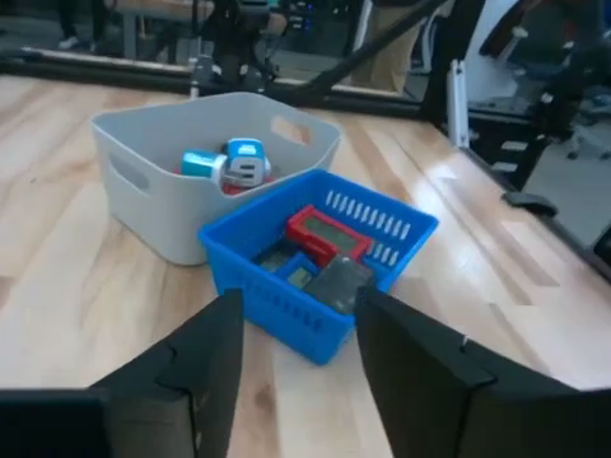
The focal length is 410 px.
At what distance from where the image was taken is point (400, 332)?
81mm

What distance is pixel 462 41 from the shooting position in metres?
0.694

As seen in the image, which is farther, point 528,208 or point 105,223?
point 528,208

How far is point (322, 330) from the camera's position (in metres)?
0.232

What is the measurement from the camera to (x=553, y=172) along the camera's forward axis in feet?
11.003

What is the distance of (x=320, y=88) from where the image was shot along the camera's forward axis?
2.323 feet

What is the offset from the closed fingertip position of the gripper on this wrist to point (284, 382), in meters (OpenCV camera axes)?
(-0.013, 0.072, 0.135)

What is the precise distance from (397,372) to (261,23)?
64.9 centimetres

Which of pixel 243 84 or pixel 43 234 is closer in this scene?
pixel 43 234

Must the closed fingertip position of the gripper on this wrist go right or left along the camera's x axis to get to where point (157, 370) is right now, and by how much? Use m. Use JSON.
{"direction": "left", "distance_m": 0.022}

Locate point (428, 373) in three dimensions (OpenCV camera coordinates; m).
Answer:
(0.020, 0.024, 0.071)

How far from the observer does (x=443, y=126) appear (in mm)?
746

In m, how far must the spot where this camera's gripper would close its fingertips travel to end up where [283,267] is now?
0.174

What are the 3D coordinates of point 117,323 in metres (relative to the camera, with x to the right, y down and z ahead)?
(-0.122, 0.061, 0.255)

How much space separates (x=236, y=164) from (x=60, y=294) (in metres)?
0.173

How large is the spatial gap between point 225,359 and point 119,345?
7.84 inches

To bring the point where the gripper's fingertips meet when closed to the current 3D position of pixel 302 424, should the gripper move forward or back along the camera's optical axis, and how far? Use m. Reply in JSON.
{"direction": "forward", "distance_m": 0.115}

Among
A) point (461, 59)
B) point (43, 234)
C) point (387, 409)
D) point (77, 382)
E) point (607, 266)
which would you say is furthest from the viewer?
point (461, 59)

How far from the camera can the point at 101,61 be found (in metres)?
0.697

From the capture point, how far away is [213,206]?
0.942ft

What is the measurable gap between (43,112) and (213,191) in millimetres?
385

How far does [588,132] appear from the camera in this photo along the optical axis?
13.673ft

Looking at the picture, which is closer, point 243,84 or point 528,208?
point 528,208

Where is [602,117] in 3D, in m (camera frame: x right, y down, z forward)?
(3.239, -1.220, 4.811)

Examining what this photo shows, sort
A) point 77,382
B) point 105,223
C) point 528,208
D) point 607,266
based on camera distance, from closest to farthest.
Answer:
point 77,382 < point 105,223 < point 607,266 < point 528,208

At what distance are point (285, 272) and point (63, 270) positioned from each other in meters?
0.163
